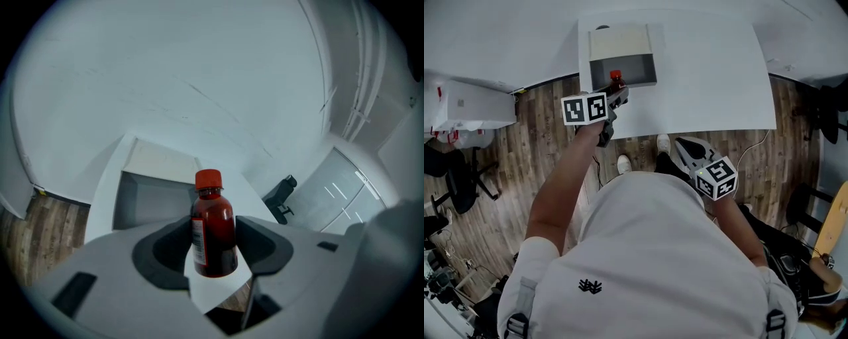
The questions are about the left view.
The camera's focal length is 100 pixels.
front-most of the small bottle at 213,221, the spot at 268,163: small bottle at 213,221
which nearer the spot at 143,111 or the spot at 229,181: spot at 143,111
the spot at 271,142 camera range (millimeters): 722
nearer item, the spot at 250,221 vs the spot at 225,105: spot at 250,221
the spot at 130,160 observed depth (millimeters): 172
